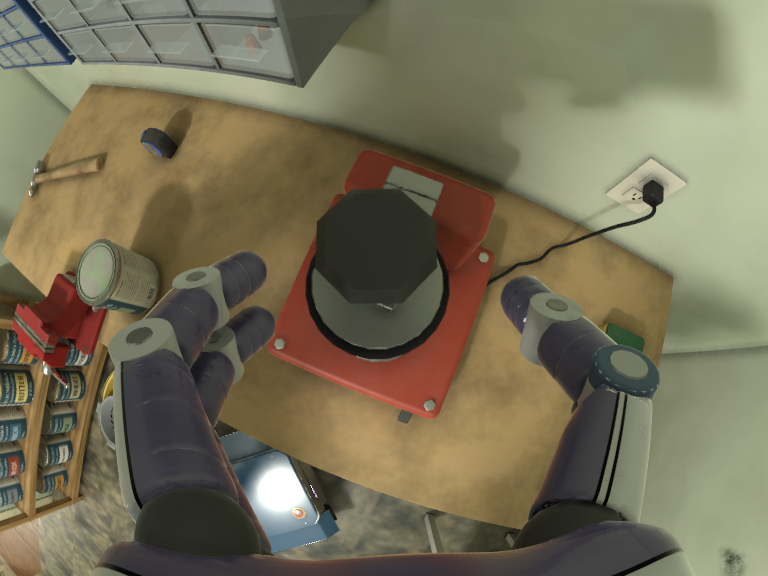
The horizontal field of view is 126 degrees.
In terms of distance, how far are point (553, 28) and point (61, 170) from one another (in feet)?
3.357

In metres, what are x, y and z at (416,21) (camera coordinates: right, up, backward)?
(0.037, 0.305, -0.320)

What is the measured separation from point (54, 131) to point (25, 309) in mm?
1060

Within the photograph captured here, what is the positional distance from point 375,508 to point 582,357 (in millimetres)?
1523

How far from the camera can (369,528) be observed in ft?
4.174

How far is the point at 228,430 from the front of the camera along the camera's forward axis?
1.343 metres

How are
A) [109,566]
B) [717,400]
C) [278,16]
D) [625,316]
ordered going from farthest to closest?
[717,400] → [625,316] → [278,16] → [109,566]

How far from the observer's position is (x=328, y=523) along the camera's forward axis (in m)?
1.122

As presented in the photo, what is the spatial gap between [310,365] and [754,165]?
0.652 meters

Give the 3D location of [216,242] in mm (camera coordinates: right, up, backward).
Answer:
(-294, 80, -564)

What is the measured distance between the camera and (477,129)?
1.545ft

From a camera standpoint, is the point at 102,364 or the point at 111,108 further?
the point at 102,364

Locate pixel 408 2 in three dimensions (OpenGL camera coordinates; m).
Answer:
(0.027, 0.314, -0.296)

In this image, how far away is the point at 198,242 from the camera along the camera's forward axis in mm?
563

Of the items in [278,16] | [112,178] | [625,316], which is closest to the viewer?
[278,16]

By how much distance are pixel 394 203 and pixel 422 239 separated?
0.023 metres

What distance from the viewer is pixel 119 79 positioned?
615mm

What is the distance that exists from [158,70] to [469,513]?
106.3cm

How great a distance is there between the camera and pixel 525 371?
52.9 cm

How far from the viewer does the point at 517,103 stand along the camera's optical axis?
0.386 m

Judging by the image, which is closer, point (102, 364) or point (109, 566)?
point (109, 566)

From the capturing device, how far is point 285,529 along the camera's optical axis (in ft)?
3.373
